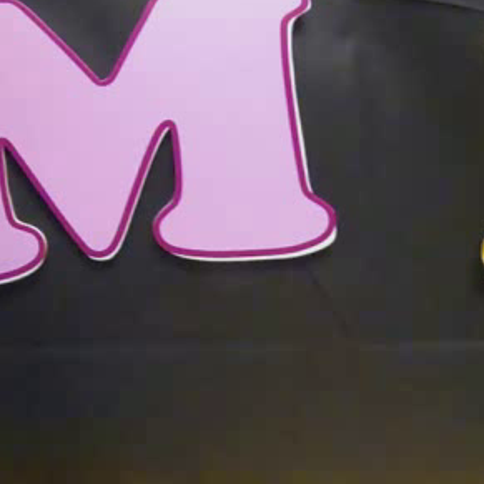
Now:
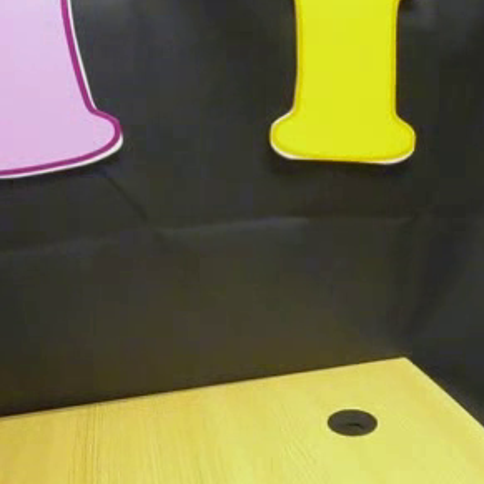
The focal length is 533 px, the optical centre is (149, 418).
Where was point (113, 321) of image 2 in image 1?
[287, 431]
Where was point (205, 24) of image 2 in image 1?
[434, 110]
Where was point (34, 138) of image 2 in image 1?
[238, 216]
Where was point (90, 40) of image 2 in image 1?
[311, 106]
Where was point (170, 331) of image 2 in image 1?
[343, 448]
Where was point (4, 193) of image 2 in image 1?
[195, 277]
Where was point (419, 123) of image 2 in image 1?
out of view
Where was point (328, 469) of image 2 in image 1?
out of view
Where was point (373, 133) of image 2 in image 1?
out of view
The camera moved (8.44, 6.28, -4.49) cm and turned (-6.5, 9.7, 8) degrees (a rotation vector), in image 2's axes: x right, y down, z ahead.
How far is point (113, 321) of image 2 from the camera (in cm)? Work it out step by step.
In image 1: (287, 431)
Lens distortion: too large to triangulate
Depth by eye: about 58.1 cm
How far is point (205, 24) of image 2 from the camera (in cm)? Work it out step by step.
In image 1: (434, 110)
Lens distortion: too large to triangulate
Depth by eye: about 36.8 cm
